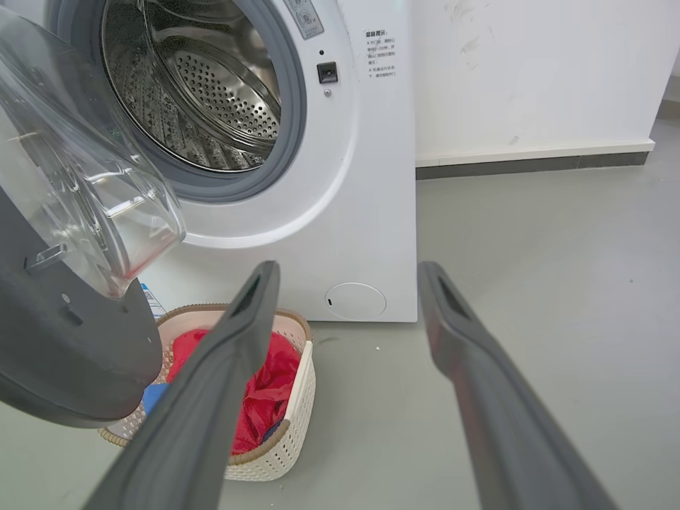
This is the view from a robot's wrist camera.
[INFO] the surface at x=476, y=262 camera distance: 0.81 metres
[INFO] 3D distance between the surface at x=514, y=308 and the surface at x=96, y=24: 0.83 metres
[INFO] camera-nearest of the surface at x=514, y=308 and the surface at x=507, y=46: The surface at x=514, y=308
[INFO] the surface at x=160, y=64 distance from lens: 0.78 metres
[INFO] sensor-to-surface at x=96, y=24 distance: 0.45 metres
